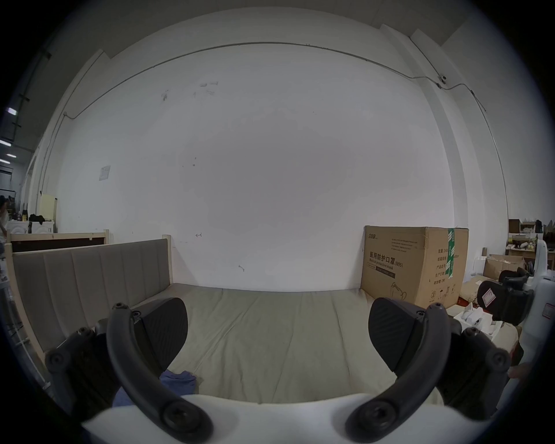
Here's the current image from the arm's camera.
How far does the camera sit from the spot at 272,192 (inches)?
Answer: 45.6 inches.
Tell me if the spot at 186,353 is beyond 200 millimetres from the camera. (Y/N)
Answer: Y.
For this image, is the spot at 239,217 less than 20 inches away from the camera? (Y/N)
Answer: N.
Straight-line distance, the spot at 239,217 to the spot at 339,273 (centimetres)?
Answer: 85.3 centimetres.
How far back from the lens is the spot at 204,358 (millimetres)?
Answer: 407 millimetres.
